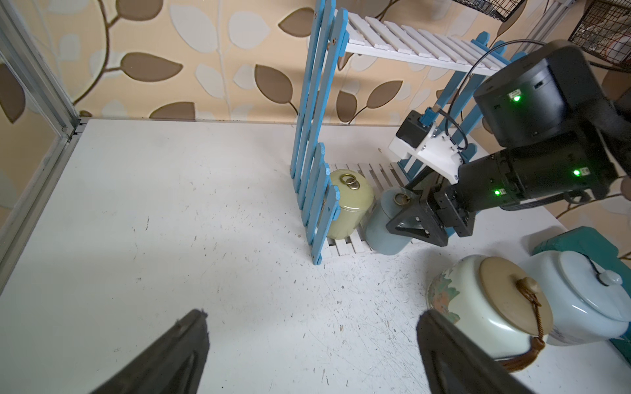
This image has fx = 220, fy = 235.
finger-to-sage green canister at pixel (356, 190) gap: 25.0 cm.
